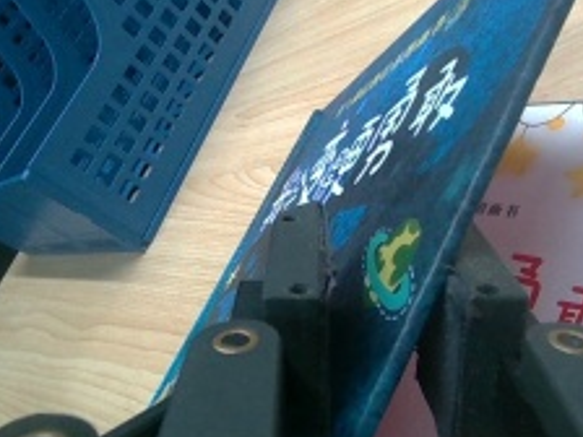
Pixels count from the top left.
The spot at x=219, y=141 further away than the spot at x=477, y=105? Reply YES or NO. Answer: YES
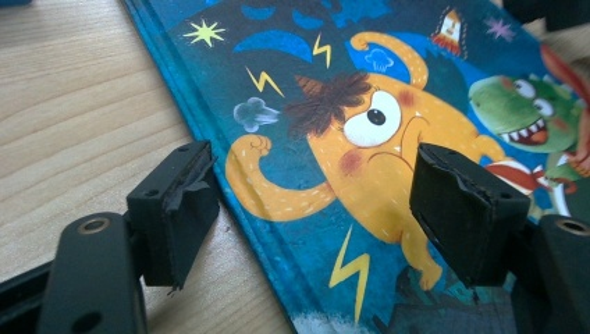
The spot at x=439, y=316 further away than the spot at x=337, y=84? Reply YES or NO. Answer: NO
